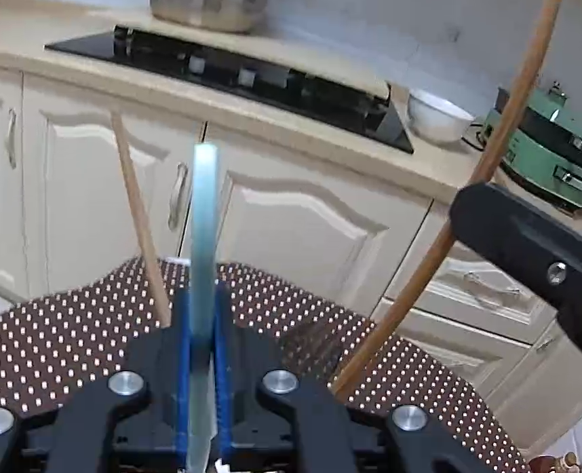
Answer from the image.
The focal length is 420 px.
Q: how far between the teal knife at (203, 231) and the surface at (7, 178)
Report lengths in cm. Digits only.
A: 93.8
Q: I need to know which of the surface at (140, 381) and the surface at (7, 178) is farther from the camera.
A: surface at (7, 178)
Q: Estimate the depth separation of the surface at (63, 27) relative to the surface at (445, 213). Report lengths in cm. Digits only.
A: 17.9
Q: Would you say the teal knife at (203, 231) sits under 6.2 centimetres away from the camera? Write 1 for yes and 0 for no.
A: 0
